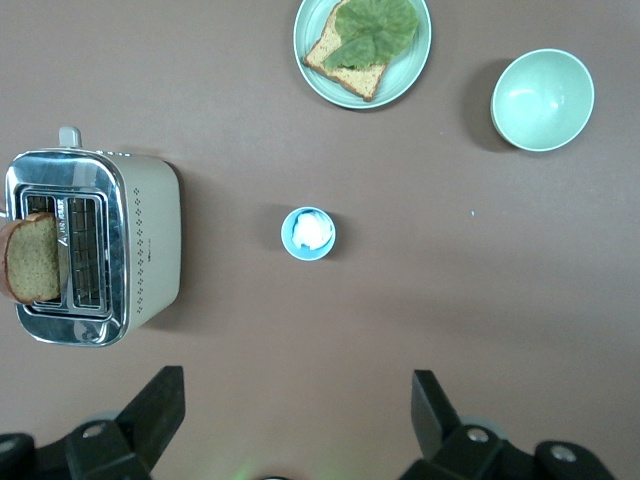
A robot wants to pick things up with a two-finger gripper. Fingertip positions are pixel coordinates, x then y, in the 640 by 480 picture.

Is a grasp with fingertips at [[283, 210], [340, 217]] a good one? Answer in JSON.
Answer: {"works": true}

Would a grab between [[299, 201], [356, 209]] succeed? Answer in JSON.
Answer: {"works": false, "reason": "slips"}

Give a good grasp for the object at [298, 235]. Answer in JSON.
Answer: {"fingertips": [[291, 208], [337, 242]]}

